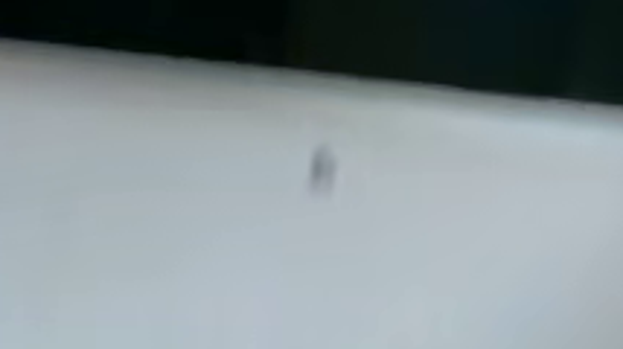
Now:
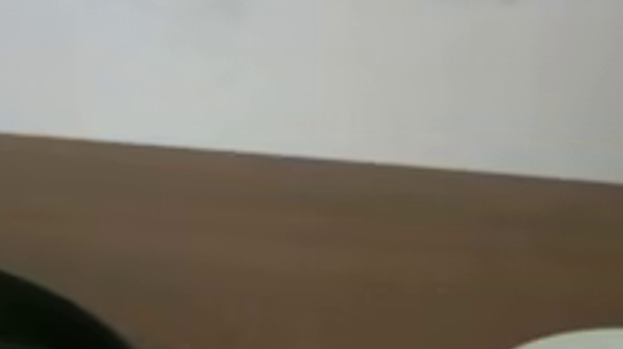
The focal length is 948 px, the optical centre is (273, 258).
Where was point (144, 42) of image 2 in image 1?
out of view
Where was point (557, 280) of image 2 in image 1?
out of view
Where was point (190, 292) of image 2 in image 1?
out of view
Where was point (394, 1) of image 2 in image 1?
out of view
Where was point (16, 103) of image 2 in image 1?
out of view
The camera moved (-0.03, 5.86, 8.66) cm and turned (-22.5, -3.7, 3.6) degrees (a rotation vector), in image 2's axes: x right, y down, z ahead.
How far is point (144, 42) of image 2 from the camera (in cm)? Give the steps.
Match in image 1: out of view, so can't triangulate
Depth by eye ~ 60.5 cm
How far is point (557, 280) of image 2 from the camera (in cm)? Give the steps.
Match in image 1: out of view, so can't triangulate
Depth by eye ~ 50.1 cm
